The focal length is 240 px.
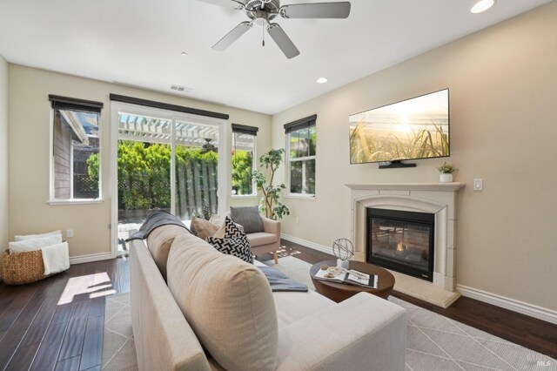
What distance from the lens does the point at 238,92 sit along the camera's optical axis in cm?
410

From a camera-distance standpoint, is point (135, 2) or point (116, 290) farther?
point (116, 290)

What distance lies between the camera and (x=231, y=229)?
2107mm

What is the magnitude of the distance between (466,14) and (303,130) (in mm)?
2804

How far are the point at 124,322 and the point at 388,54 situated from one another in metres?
3.89

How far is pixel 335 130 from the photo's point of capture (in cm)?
396

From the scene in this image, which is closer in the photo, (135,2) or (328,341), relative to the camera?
(328,341)

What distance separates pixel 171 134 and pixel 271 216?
240 cm

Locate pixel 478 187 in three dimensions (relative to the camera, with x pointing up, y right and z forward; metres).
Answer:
(-0.02, 2.03, 2.45)

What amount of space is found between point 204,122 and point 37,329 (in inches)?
142

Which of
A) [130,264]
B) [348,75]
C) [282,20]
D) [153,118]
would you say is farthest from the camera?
[153,118]

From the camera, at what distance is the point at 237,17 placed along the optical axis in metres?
2.25

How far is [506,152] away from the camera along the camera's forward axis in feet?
7.49

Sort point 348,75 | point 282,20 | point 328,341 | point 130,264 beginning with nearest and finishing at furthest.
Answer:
1. point 328,341
2. point 130,264
3. point 282,20
4. point 348,75

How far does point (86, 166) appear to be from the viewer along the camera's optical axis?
3562 mm

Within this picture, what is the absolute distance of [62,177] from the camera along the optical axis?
11.2 feet

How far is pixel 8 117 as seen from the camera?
10.0ft

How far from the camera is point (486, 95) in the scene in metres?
2.40

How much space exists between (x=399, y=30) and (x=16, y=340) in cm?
422

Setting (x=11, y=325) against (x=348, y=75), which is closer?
(x=11, y=325)

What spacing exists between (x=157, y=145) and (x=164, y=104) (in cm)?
70

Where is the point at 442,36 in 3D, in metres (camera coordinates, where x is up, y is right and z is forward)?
(1.57, 1.72, 2.54)

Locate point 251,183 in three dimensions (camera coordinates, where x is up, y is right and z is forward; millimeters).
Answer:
(47, -593, 5215)
